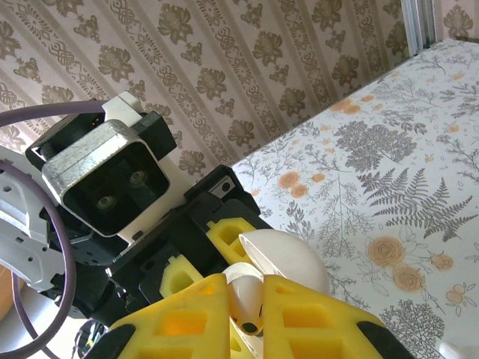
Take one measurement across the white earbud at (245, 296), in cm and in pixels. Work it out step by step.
Real size ≈ 1.7 cm
Edge pixels: (245, 275), (245, 333)
Apparent size = 333 - 275 = 58 px
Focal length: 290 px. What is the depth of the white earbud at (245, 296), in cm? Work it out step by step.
Depth = focal length * real size / apparent size = 290 * 1.7 / 58 = 8.5 cm
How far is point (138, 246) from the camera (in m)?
0.160
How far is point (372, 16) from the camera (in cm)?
63.0
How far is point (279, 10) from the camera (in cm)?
58.7
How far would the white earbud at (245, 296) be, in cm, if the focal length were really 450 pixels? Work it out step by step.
Depth = focal length * real size / apparent size = 450 * 1.7 / 58 = 13.2 cm
